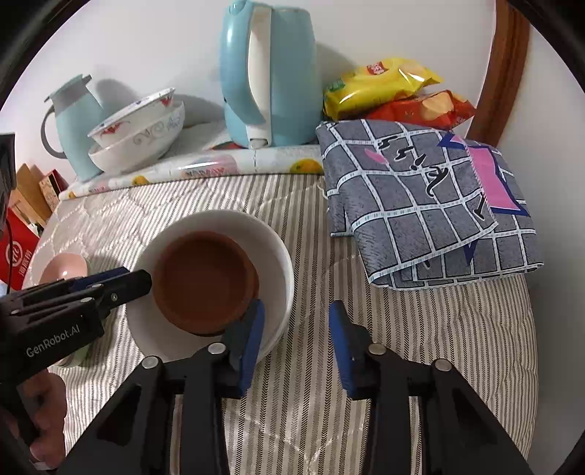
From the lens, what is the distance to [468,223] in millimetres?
181

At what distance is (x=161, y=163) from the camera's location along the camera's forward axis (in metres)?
0.27

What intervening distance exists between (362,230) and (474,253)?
143mm

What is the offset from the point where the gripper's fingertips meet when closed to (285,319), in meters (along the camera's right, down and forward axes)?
(-0.008, 0.001, -0.011)

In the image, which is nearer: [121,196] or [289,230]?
[289,230]

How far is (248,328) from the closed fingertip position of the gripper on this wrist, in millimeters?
46

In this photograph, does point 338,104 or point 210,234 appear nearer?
point 210,234

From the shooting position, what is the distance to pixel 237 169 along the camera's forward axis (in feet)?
0.84

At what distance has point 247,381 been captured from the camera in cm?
7.1

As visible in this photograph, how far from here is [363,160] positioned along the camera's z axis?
190 millimetres

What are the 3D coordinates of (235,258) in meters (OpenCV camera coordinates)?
(-0.043, 0.007, 0.153)

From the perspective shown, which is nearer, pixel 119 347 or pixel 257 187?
pixel 119 347

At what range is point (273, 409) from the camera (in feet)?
0.46

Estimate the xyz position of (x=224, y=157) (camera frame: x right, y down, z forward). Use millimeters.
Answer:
(-90, -113, 252)

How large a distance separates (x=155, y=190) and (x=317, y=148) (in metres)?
0.23

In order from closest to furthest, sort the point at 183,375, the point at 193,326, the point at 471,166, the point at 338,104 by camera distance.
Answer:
the point at 183,375
the point at 193,326
the point at 471,166
the point at 338,104

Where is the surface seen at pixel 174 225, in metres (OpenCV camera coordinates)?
(-0.097, -0.018, 0.159)

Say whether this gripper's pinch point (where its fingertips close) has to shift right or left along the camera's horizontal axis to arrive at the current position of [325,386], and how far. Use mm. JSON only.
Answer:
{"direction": "right", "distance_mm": 20}

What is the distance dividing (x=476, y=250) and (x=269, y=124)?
0.28 metres

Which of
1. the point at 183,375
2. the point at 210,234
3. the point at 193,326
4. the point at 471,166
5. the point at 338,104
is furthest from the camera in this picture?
the point at 338,104

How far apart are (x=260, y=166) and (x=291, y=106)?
0.283 ft

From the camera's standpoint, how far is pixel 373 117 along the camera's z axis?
0.27 meters

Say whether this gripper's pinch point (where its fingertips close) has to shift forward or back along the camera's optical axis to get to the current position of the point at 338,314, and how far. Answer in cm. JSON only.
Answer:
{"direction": "back", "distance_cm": 2.9}

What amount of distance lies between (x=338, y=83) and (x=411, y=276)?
282 millimetres

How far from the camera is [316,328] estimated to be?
17.3cm

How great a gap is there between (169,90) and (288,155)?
30.9 cm

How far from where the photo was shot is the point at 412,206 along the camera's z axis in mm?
176
